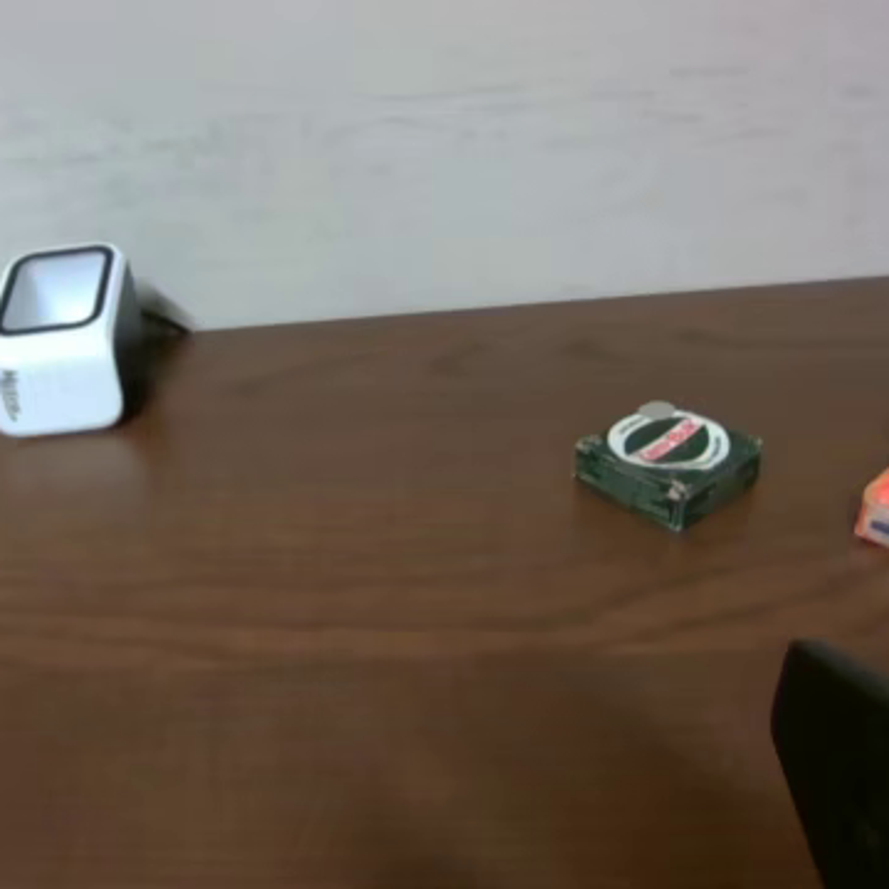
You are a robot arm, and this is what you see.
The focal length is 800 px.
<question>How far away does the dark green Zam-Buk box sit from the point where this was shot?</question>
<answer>It's roughly 14.7 in from the lens.</answer>
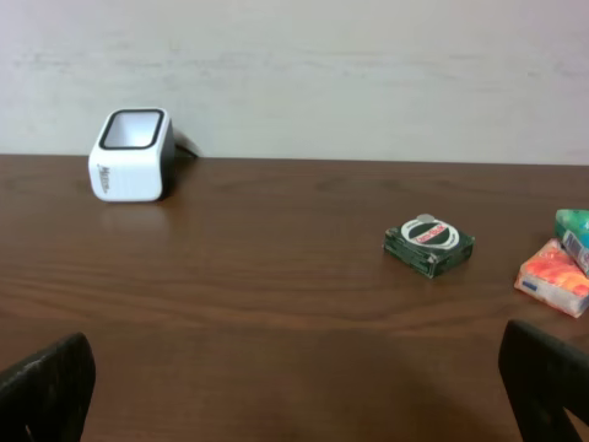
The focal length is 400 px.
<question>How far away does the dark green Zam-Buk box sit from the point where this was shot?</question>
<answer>It's roughly 15.1 in from the lens.</answer>
